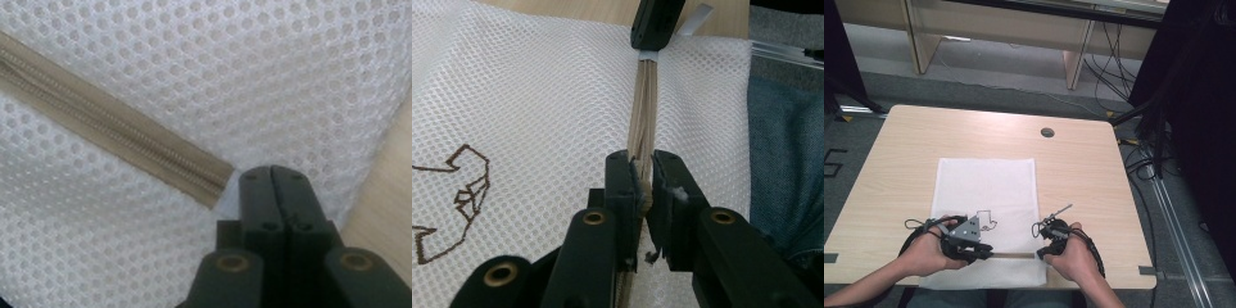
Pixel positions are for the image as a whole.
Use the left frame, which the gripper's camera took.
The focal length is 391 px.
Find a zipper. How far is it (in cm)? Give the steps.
Location: (61, 101)
Edge pixels: (24, 102), (49, 60)
Apparent span = √((49 - 24)² + (102 - 60)²) = 49 px
Physical span ≈ 1.3 cm
Distance = focal length · physical span / apparent span = 391 · 1.3 / 49 = 10.4 cm
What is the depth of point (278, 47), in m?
0.095
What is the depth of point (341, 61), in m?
0.096
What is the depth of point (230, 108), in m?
0.106
